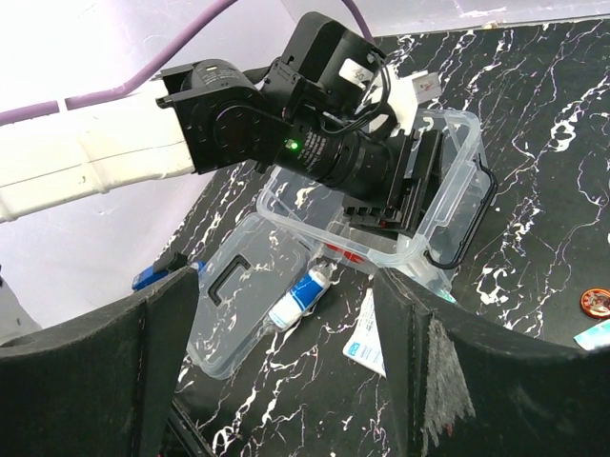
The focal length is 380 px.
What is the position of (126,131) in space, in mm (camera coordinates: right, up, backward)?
(-115, 65, -240)

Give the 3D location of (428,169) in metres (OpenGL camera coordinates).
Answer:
(0.106, 0.054, -0.323)

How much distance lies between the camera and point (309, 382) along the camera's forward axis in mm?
434

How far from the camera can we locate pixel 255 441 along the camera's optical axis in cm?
43.5

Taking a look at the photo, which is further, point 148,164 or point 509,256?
point 509,256

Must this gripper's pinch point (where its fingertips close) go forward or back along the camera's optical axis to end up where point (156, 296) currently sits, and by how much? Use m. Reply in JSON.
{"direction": "back", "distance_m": 0.043}

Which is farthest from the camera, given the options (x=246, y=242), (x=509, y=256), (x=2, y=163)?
(x=246, y=242)

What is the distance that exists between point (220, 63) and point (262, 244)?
34.2 centimetres

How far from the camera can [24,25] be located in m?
0.536

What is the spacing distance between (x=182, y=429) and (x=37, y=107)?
0.425m

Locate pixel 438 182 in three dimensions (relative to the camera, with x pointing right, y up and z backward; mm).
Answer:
(120, 45, -336)

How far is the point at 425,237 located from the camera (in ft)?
1.007

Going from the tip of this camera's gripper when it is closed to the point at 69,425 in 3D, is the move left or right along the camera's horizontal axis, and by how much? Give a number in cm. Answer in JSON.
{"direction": "left", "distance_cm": 3.4}

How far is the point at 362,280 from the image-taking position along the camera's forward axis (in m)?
0.462

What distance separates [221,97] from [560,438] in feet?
0.803

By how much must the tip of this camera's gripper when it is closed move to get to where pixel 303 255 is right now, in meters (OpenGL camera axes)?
(0.005, -0.017, -0.382)

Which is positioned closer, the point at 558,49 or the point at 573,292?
the point at 573,292

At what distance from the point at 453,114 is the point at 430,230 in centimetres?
12.6

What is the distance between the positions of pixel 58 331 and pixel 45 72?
0.652 metres

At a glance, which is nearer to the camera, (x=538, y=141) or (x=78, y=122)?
(x=78, y=122)

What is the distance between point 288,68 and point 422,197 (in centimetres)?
15.3

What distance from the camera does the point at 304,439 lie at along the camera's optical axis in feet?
1.330

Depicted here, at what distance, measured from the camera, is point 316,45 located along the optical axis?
0.266m

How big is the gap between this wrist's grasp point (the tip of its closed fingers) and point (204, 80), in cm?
17.4

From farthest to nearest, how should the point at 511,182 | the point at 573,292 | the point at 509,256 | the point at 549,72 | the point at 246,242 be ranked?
the point at 246,242, the point at 549,72, the point at 511,182, the point at 509,256, the point at 573,292

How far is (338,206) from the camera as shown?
54.2 cm

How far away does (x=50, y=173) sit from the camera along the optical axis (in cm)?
23.4
